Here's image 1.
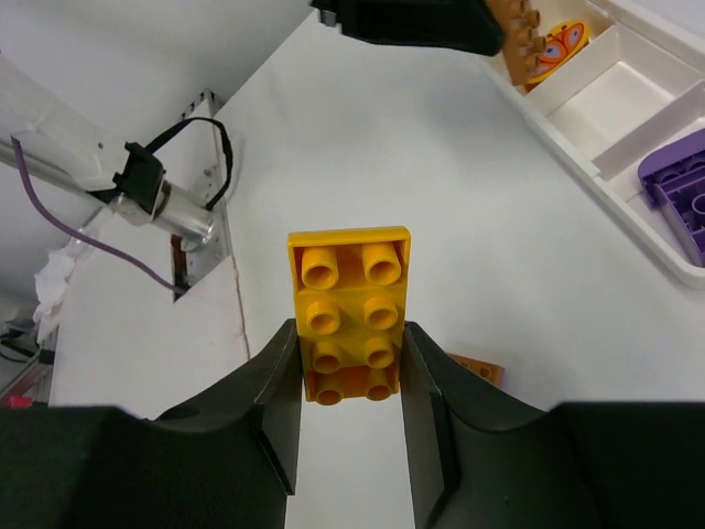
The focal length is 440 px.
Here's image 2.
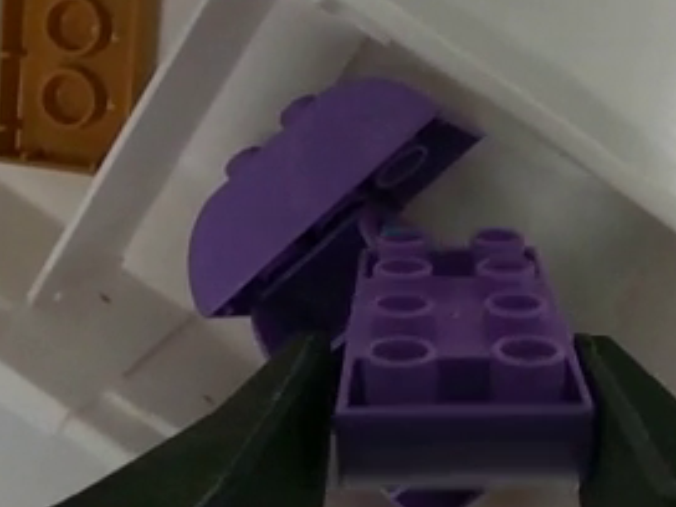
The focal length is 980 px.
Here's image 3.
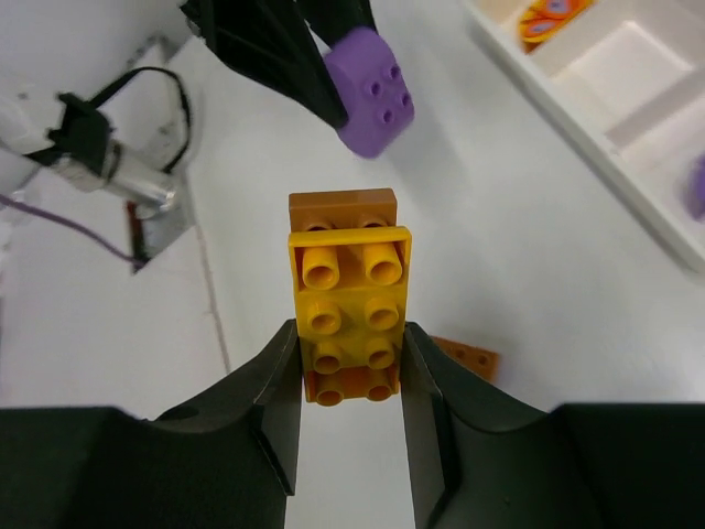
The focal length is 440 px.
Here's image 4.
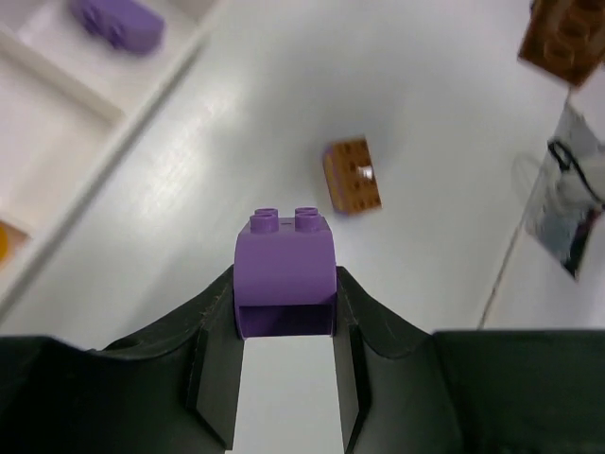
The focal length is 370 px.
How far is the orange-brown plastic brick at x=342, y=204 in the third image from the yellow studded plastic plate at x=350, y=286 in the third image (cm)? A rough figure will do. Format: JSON {"result_cm": 2}
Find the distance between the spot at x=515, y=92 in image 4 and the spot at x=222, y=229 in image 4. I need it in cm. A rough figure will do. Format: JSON {"result_cm": 40}
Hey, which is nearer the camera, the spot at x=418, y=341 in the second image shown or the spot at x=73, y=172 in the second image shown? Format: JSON {"result": "spot at x=418, y=341 in the second image shown"}
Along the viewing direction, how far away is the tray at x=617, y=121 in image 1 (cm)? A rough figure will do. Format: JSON {"result_cm": 33}
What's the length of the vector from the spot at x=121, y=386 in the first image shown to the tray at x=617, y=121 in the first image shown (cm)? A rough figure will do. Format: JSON {"result_cm": 70}
